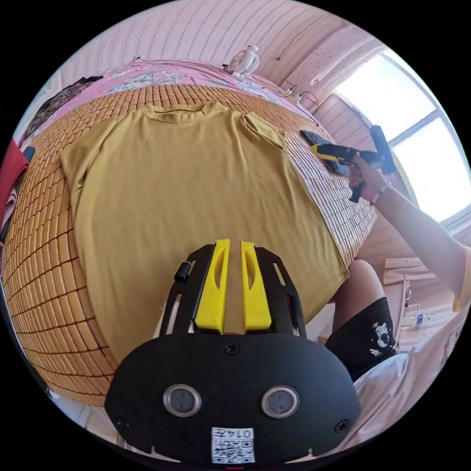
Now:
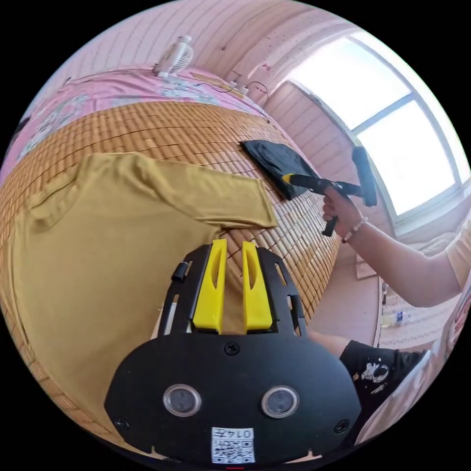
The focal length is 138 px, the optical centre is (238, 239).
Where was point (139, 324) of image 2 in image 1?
[247, 180]
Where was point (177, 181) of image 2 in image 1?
[269, 134]
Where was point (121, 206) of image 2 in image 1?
[240, 131]
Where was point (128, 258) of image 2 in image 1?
[245, 151]
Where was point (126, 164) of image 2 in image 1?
[238, 117]
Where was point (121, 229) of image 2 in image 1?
[241, 140]
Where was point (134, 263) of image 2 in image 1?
[249, 154]
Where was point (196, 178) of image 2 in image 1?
[278, 138]
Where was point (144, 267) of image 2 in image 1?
[255, 158]
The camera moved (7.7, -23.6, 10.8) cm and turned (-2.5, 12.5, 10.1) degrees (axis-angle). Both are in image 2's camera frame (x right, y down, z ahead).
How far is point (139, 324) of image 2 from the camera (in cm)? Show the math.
Same point in image 1: (247, 180)
Lens distortion: too large to triangulate
Depth ≈ 13.7 cm
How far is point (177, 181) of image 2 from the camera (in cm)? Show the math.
Same point in image 1: (269, 134)
Lens distortion: too large to triangulate
Depth ≈ 23.6 cm
